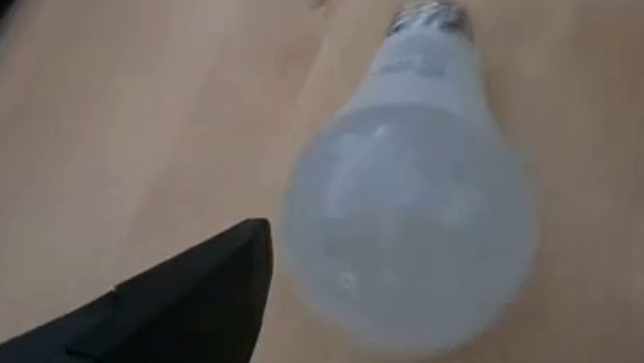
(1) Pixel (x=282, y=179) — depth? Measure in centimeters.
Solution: It's roughly 19.0 cm from the lens.
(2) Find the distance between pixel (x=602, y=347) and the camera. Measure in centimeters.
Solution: Pixel (x=602, y=347) sits about 13.3 cm away.
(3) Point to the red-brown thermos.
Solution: I don't see the red-brown thermos anywhere in the frame.
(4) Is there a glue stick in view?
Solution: no
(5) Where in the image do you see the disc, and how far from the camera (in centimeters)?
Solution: I don't see any disc in this image.
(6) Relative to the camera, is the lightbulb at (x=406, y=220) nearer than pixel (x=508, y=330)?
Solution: yes
